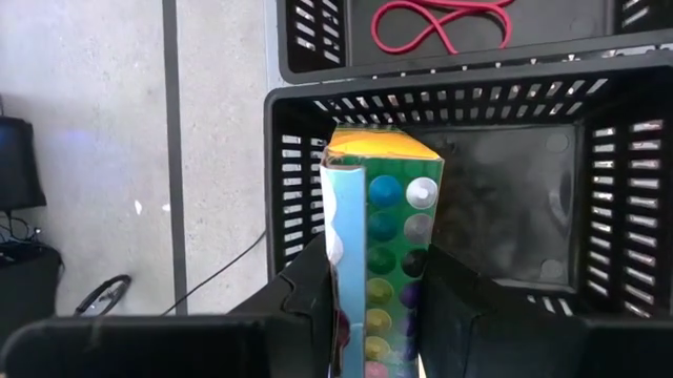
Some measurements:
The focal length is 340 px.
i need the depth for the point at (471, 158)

175 millimetres

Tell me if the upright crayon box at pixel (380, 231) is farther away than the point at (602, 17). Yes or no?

No

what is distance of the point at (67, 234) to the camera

1680 millimetres

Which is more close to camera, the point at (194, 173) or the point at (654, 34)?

The point at (654, 34)

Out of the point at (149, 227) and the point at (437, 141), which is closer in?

The point at (437, 141)

